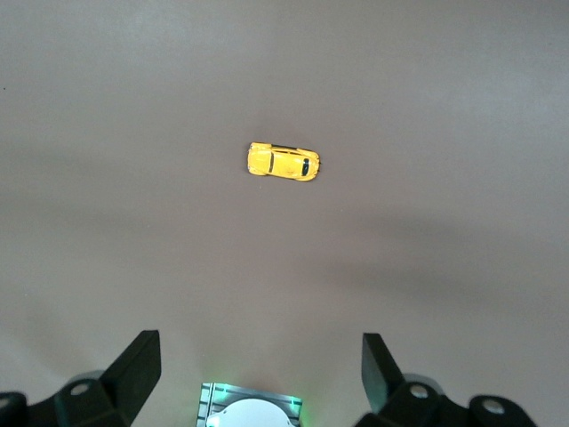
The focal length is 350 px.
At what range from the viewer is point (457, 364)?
0.63 m

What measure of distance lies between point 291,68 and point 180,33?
16.2 cm

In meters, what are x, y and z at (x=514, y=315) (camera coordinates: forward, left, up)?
(0.593, -0.396, -0.175)

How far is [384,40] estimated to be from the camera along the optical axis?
0.47m

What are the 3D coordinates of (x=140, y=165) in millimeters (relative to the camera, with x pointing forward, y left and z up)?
(535, 229, 78)

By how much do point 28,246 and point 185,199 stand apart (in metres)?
0.29

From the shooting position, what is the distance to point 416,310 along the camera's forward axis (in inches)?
23.45

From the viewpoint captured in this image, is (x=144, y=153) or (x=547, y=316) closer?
(x=144, y=153)

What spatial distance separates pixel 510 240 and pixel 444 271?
115 mm

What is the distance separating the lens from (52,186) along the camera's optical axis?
1.802ft

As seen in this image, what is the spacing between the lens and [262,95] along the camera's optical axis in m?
0.50

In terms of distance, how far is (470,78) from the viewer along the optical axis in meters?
0.48

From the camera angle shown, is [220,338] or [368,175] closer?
[368,175]

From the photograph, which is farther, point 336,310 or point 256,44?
point 336,310

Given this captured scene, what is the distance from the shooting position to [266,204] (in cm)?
54.8

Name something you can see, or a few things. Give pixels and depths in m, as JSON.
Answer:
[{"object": "car", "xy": [283, 162], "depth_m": 0.493}]

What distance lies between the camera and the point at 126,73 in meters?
0.49

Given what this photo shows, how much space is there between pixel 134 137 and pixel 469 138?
504mm
